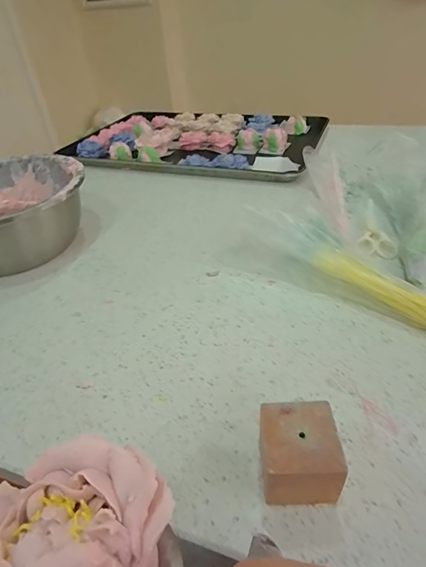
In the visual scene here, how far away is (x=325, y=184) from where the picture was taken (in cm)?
61.0

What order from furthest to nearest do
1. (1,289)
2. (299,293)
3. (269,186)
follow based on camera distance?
(269,186), (1,289), (299,293)

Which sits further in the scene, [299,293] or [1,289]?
[1,289]

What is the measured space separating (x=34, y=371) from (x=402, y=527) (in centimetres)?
34.2

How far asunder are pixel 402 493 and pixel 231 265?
1.001 ft

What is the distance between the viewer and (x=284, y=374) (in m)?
0.339

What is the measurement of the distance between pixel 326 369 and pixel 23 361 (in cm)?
31.3

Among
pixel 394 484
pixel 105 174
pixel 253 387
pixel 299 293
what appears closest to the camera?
pixel 394 484

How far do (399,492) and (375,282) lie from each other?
8.13 inches

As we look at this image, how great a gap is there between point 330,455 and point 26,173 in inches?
24.75

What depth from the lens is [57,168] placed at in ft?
1.953

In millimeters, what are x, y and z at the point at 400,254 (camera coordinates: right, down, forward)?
(243, -37, 458)

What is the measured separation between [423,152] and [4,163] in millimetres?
717

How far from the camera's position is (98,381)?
0.347 m

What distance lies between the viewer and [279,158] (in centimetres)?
78.5

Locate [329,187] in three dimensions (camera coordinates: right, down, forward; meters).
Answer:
(0.197, -0.162, 0.598)

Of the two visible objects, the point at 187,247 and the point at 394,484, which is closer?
the point at 394,484

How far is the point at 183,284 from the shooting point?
0.459 m

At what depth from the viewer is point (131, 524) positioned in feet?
0.378

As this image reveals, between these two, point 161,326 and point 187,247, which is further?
point 187,247

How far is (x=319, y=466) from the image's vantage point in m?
0.223

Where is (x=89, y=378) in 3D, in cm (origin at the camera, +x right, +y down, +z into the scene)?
(-12.3, 9.4, 35.0)

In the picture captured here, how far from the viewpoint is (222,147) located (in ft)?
2.724
